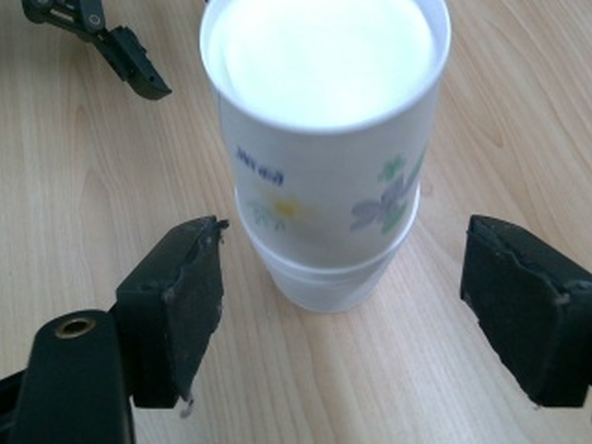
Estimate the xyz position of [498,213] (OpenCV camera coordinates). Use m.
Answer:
(0.135, -0.006, 0.262)

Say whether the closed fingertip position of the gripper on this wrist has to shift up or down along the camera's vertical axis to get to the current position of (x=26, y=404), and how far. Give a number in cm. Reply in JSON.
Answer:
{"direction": "down", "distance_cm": 1.7}

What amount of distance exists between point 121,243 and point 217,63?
0.685ft

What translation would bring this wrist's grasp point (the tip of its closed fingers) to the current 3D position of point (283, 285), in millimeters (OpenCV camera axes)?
(-19, 28, 107)

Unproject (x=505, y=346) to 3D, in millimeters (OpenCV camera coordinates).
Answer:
(42, 25, 79)

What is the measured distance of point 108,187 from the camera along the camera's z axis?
0.956 ft

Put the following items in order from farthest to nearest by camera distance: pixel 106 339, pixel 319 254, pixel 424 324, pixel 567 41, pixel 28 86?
pixel 28 86, pixel 567 41, pixel 424 324, pixel 319 254, pixel 106 339

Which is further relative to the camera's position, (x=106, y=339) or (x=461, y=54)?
(x=461, y=54)

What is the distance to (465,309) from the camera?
243 mm

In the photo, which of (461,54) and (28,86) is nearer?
(461,54)

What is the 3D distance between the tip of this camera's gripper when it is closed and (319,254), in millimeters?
31

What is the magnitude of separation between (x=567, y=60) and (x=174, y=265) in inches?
13.64

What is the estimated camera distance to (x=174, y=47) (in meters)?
0.330

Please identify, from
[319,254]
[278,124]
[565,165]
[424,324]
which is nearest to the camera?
[278,124]

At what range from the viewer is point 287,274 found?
17.1cm

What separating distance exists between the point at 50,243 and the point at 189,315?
0.828 ft

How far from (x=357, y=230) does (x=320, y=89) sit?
0.048 m

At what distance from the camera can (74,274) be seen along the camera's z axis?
0.271 metres

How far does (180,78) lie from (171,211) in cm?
11.3

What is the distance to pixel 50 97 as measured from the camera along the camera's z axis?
32.3 centimetres

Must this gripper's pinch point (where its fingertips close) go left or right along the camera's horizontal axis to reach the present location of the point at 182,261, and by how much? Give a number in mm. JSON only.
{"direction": "left", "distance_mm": 34}

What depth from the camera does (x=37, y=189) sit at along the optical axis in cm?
29.5

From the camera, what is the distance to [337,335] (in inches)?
9.59

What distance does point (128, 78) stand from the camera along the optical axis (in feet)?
0.724

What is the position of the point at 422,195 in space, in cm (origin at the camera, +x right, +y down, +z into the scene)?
(8.6, -1.8, 27.1)

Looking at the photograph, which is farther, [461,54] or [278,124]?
[461,54]

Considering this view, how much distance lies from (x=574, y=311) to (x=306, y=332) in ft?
0.637
